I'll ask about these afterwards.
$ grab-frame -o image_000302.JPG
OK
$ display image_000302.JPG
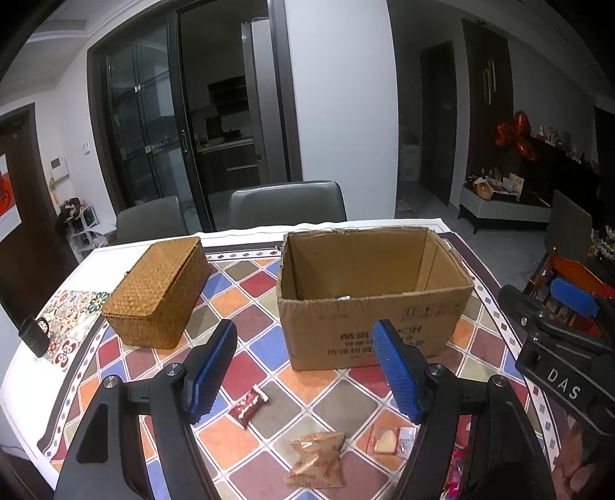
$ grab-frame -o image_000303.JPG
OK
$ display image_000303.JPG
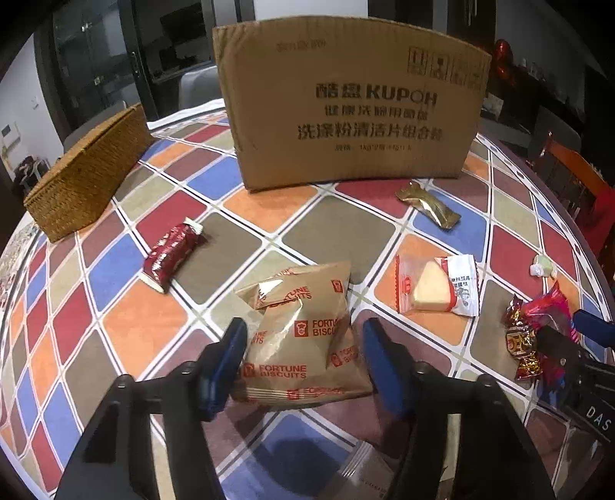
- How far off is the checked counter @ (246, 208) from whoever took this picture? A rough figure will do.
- around 8 inches
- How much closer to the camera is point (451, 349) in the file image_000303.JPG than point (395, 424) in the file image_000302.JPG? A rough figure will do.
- 5 inches
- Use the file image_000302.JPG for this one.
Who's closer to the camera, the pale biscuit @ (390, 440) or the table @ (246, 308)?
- the pale biscuit
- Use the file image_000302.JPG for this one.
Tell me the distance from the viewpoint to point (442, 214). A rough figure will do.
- around 92 inches
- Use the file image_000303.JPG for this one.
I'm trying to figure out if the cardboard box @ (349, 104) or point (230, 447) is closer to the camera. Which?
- point (230, 447)
